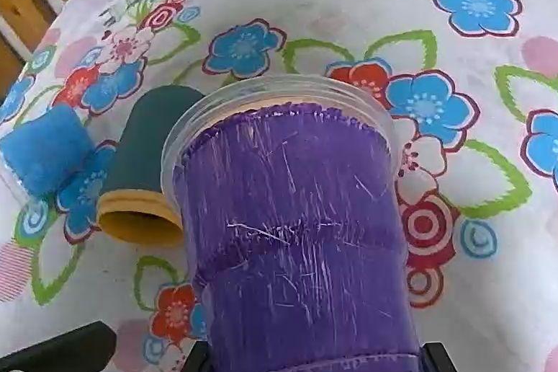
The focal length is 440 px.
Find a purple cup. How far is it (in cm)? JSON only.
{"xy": [292, 251], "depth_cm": 9.5}
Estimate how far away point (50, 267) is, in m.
0.31
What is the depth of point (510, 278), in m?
0.25
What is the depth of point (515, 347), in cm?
23.5
